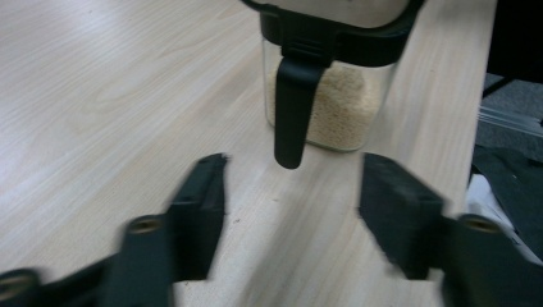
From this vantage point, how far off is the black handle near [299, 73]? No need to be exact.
12 centimeters.
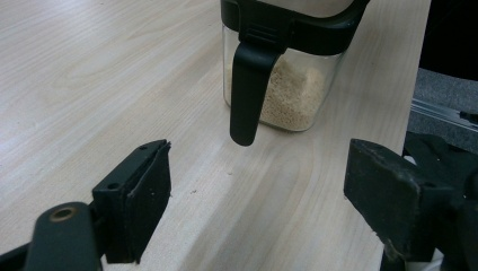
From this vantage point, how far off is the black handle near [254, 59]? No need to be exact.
11 centimeters.
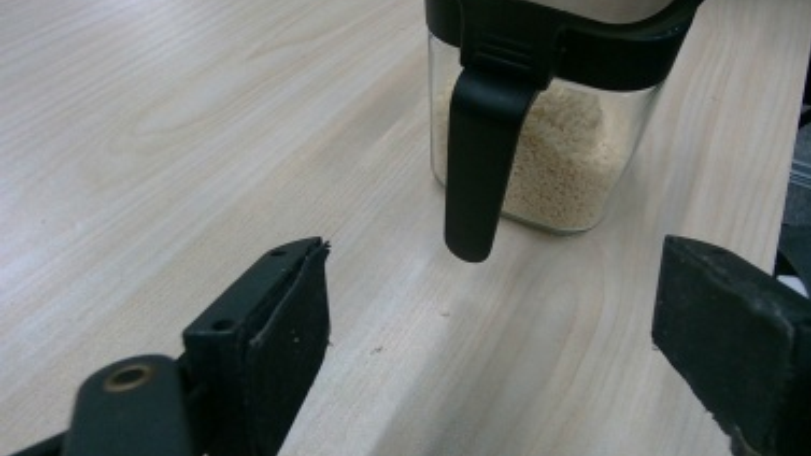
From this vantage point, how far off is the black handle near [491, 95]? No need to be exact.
11 centimeters.
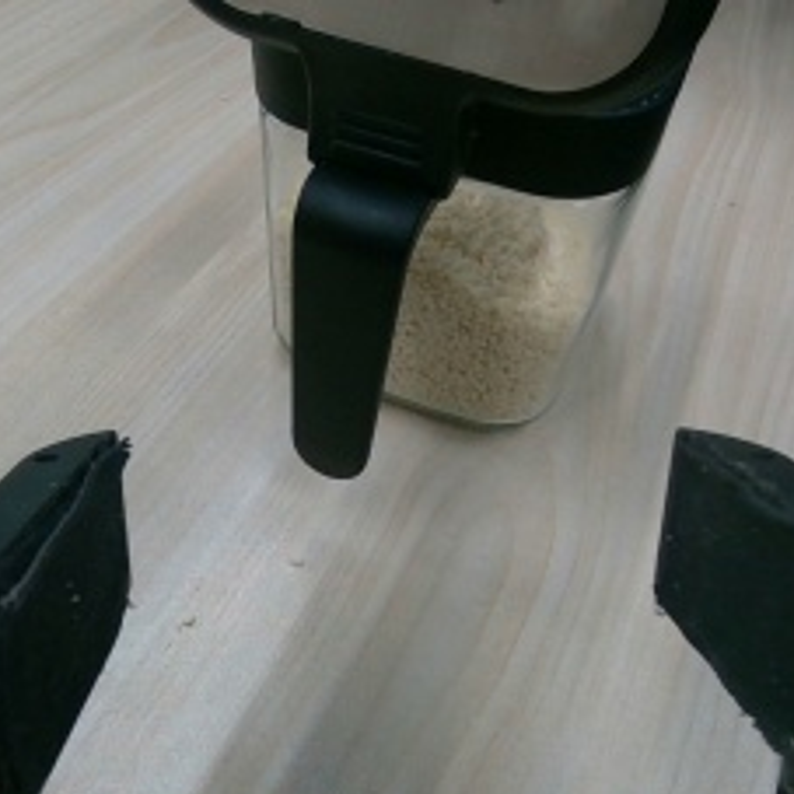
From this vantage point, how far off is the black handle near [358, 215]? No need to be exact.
11 centimeters.
